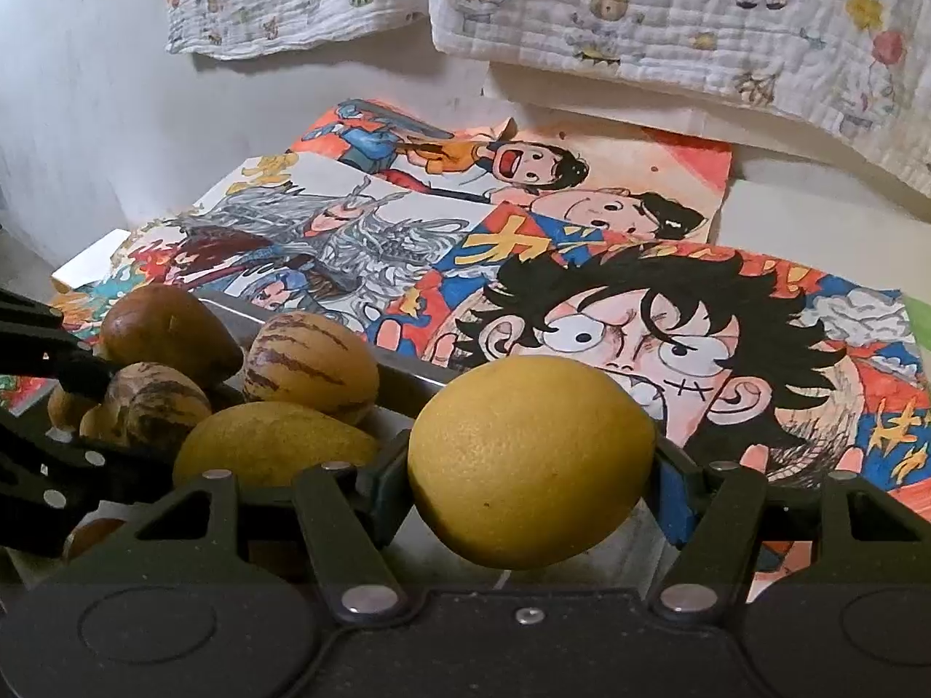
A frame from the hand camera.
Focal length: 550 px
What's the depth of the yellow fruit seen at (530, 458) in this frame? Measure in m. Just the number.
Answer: 0.103
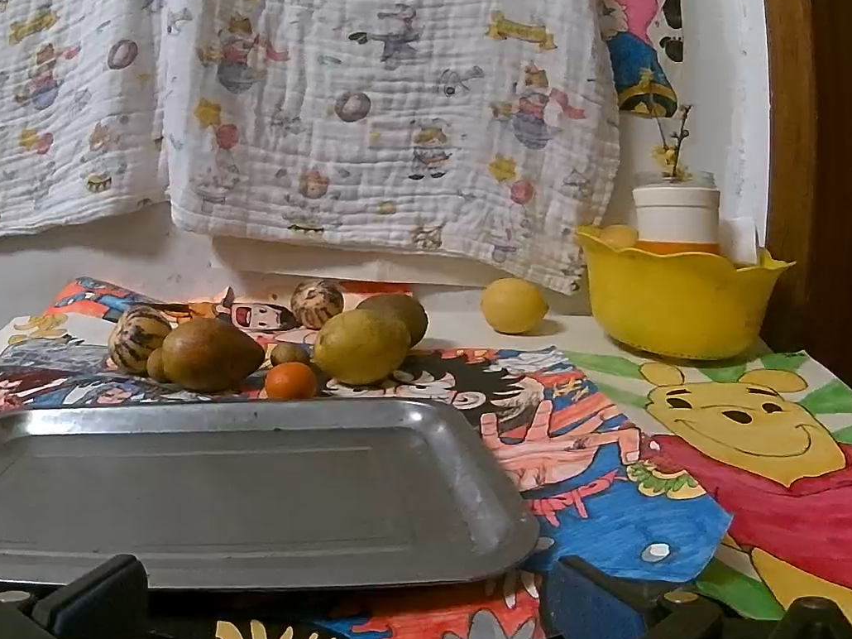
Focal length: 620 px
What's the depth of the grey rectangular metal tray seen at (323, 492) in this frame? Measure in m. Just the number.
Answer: 0.297
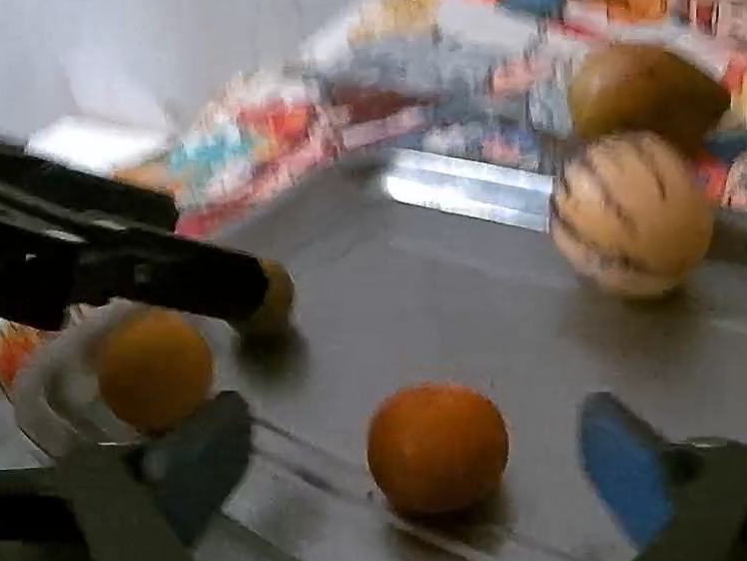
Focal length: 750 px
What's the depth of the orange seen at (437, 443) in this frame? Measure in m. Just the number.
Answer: 0.166
